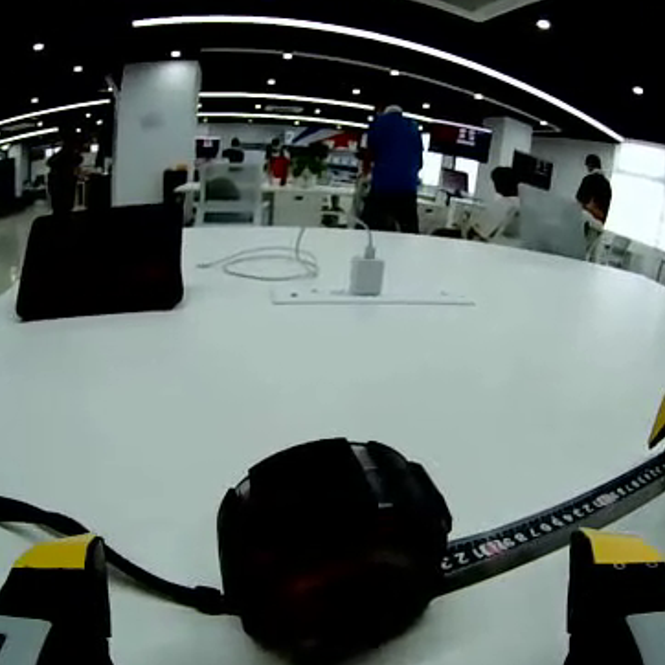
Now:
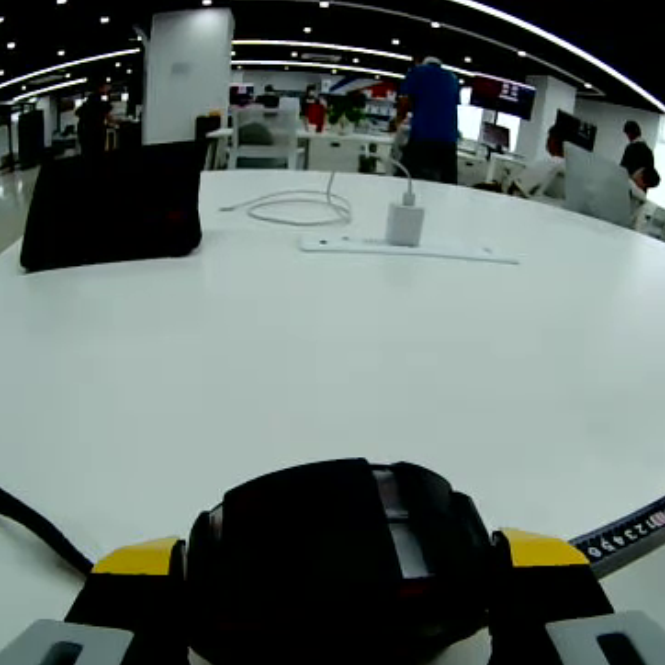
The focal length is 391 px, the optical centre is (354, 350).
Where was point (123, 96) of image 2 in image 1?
[93, 147]
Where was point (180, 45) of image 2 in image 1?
[150, 97]
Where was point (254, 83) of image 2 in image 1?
[220, 136]
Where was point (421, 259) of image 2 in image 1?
[384, 307]
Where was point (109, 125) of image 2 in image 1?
[78, 177]
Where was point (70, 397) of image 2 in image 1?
[82, 431]
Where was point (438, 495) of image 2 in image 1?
[397, 461]
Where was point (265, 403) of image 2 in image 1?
[256, 431]
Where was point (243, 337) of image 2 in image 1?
[232, 378]
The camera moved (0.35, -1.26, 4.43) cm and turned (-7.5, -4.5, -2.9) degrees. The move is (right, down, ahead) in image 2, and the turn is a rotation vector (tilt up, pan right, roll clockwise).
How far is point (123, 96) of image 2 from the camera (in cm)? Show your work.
In image 1: (93, 147)
Lens distortion: too large to triangulate
Estimated depth ≈ 404.5 cm
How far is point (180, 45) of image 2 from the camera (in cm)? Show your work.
In image 1: (150, 97)
Lens distortion: too large to triangulate
Estimated depth ≈ 367.4 cm
